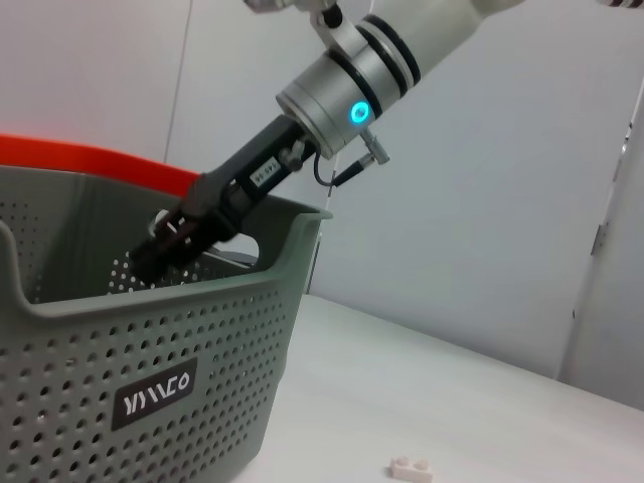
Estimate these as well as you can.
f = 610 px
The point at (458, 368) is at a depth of 800 millimeters.
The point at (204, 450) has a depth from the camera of 366 millimeters.
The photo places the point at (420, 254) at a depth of 946 millimeters.
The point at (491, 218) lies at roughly 900 millimeters from the camera.
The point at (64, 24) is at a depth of 501 millimeters.
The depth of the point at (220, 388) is 364 millimeters.
